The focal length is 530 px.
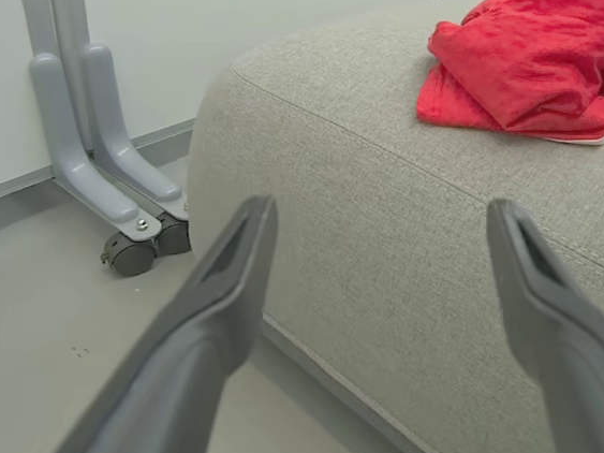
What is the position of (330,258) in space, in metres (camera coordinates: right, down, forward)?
(0.023, 0.024, 0.411)

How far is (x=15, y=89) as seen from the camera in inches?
26.61

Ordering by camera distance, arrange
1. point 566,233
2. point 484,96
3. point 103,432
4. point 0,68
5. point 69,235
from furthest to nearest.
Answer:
point 69,235, point 0,68, point 484,96, point 566,233, point 103,432

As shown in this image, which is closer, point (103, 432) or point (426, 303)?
point (103, 432)

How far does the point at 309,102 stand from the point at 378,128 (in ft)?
0.218

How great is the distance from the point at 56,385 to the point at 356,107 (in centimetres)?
43.2

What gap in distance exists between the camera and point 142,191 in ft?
2.482

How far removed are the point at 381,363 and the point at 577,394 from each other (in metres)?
0.359

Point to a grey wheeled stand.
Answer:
(108, 171)

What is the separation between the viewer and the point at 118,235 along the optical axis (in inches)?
27.68

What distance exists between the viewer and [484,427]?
0.362 m

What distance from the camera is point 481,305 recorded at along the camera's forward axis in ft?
1.082

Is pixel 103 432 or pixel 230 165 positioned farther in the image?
pixel 230 165

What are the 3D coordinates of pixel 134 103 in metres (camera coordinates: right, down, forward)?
(-0.248, -0.185, 0.808)

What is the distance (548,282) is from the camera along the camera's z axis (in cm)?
8.1

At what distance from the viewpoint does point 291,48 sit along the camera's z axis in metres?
0.475

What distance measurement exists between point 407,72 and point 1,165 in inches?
21.74

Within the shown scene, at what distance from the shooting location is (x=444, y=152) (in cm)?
35.8
